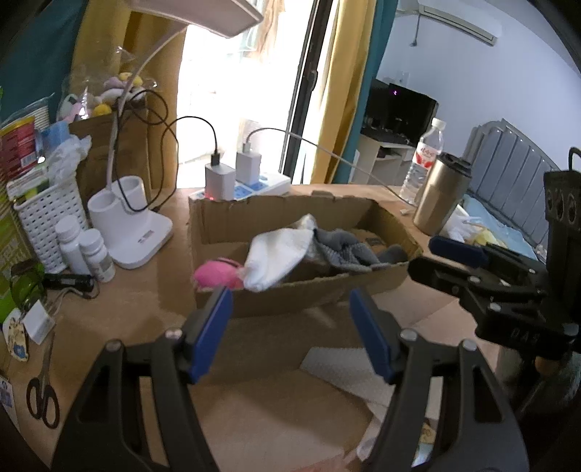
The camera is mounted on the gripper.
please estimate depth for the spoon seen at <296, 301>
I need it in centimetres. I can't spot any spoon.
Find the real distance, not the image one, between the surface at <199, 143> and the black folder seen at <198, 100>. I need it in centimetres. I can't answer that: there isn't a black folder in the photo.
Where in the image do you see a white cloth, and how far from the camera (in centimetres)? <276, 256>, 20.1 centimeters
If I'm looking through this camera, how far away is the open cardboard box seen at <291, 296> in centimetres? The depth is 19.5 centimeters.
